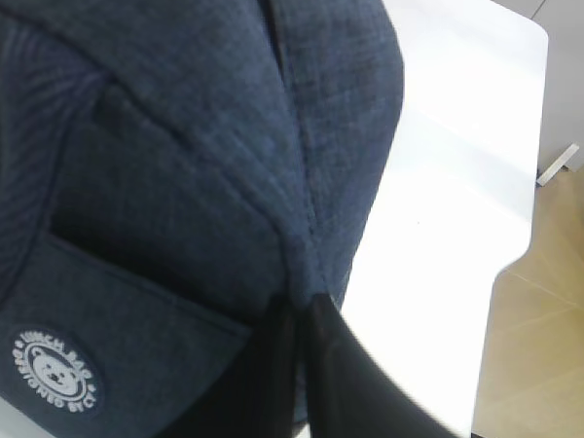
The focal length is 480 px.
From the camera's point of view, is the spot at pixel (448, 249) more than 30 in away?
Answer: No.
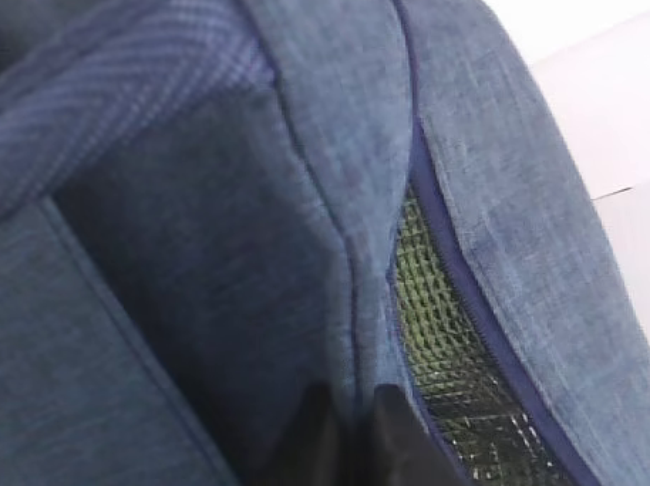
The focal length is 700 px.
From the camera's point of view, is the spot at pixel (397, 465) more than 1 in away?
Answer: Yes.
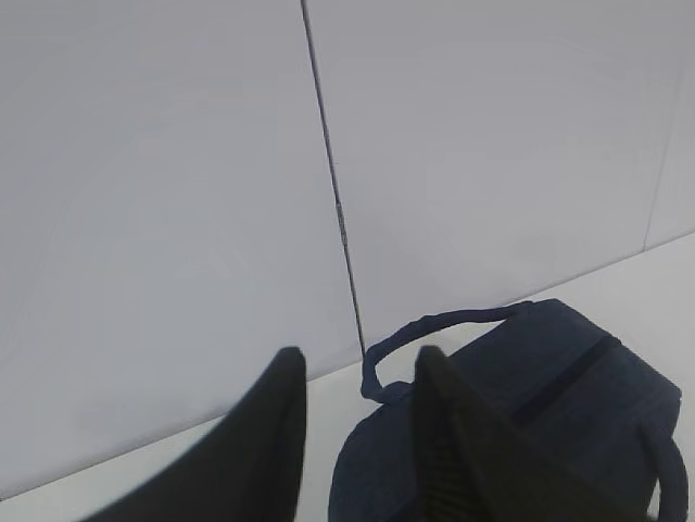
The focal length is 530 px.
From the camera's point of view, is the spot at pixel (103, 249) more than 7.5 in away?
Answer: Yes.
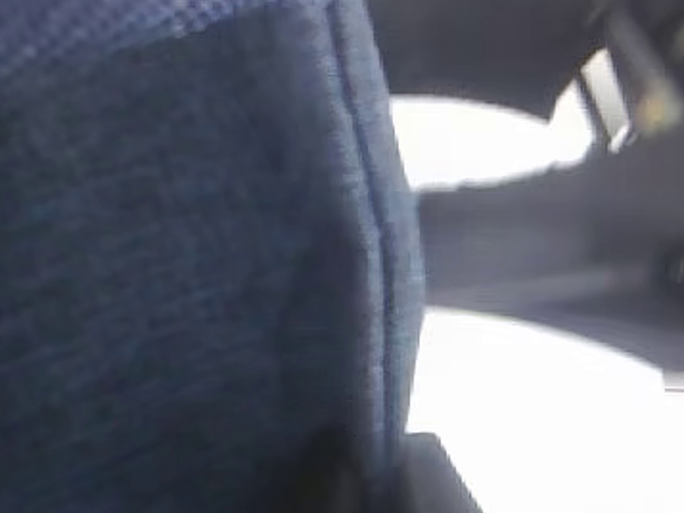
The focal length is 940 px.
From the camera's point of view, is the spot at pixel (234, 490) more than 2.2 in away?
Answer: Yes.
